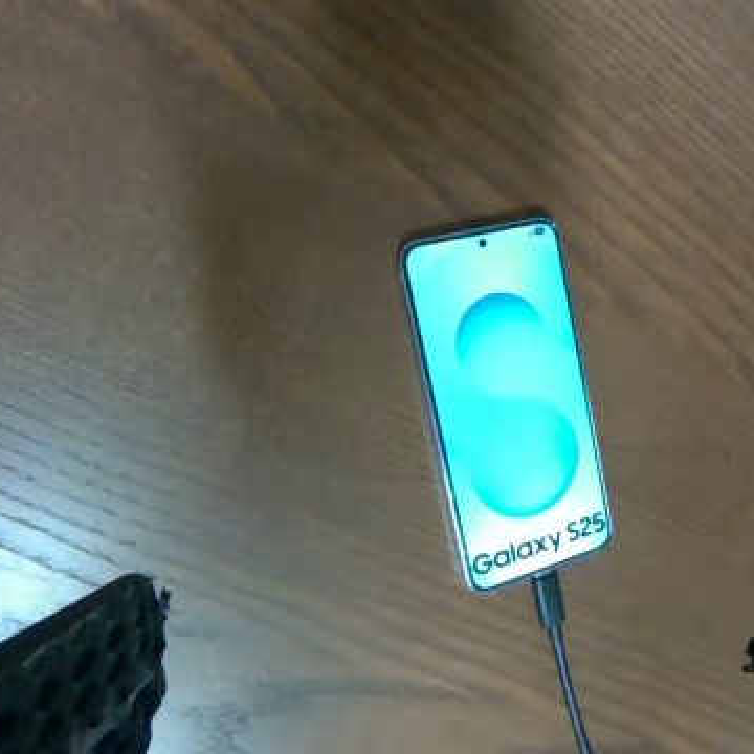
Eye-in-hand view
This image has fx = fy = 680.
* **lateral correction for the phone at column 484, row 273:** Right
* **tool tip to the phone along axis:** 7.5 inches
